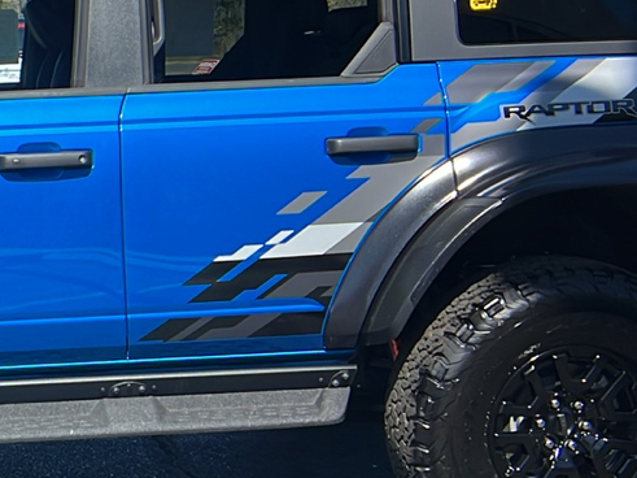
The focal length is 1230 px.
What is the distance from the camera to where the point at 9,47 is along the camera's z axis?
3.99 metres

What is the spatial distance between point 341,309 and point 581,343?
70 centimetres

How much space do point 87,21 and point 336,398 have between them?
1.35 meters

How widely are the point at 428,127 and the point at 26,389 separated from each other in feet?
4.57

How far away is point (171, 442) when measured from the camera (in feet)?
16.7

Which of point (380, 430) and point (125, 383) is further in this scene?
point (380, 430)

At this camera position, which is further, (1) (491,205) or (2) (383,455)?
(2) (383,455)

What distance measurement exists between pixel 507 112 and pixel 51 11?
56.7 inches

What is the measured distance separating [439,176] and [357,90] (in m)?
0.34

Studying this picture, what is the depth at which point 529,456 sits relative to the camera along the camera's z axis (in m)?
3.91

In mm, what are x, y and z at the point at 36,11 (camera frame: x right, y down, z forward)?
(-912, -751, 3976)

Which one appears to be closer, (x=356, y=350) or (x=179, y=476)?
(x=356, y=350)

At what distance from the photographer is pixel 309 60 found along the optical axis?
14.1ft

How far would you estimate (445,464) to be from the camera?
12.3ft

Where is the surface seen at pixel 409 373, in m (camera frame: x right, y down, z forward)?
(0.26, 0.40, 3.79)

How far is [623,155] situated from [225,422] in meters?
1.38

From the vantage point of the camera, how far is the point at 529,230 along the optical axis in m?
4.25

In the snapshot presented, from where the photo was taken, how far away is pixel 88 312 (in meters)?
3.55

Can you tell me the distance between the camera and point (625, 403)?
3.99 meters

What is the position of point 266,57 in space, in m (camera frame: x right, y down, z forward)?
(-0.18, -0.62, 4.31)

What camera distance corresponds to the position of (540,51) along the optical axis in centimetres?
392
